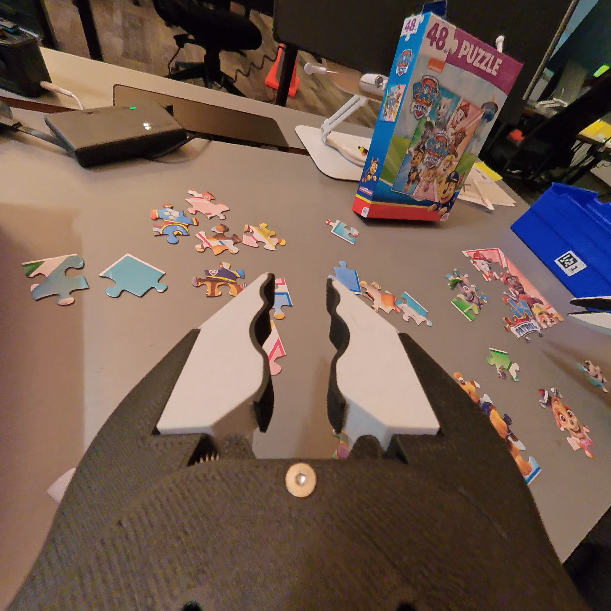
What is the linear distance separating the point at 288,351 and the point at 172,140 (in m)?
0.31

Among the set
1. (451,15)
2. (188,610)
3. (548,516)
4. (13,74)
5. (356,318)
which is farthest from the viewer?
(451,15)

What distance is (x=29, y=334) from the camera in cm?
18.1

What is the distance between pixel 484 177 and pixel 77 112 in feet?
2.90

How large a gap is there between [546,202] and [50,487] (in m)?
0.79

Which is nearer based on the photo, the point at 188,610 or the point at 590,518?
the point at 188,610

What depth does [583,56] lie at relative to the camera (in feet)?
13.19

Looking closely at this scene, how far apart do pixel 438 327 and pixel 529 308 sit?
0.22m

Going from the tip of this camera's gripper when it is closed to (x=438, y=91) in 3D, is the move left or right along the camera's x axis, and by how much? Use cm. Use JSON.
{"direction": "right", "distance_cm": 16.3}

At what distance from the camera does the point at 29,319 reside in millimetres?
186

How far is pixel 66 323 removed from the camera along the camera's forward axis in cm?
19.2

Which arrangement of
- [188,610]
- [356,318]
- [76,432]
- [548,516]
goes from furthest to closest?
[548,516] > [76,432] > [356,318] > [188,610]

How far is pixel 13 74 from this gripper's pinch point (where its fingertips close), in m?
0.43

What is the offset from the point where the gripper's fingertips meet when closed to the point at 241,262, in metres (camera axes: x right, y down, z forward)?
(-0.070, -0.032, 0.126)

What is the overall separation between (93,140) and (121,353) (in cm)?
24.1

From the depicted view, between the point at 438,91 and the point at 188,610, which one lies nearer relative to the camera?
the point at 188,610

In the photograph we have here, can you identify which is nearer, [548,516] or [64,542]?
[64,542]

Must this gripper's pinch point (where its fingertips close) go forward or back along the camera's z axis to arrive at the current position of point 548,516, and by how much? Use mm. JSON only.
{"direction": "forward", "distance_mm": 80}

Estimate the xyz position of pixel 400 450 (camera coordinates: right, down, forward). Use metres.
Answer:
(0.023, 0.034, 0.061)

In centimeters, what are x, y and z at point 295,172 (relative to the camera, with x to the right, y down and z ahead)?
(-1.7, -21.6, 41.5)

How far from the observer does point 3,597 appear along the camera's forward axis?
0.12m

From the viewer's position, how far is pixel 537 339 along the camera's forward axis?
37.9cm

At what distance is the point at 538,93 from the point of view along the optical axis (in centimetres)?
456.1

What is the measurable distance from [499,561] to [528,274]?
0.60 metres

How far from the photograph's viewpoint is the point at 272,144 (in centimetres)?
44.1

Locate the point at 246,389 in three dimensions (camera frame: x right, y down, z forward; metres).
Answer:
(-0.017, 0.024, 0.073)

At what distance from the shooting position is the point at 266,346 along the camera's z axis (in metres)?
0.23
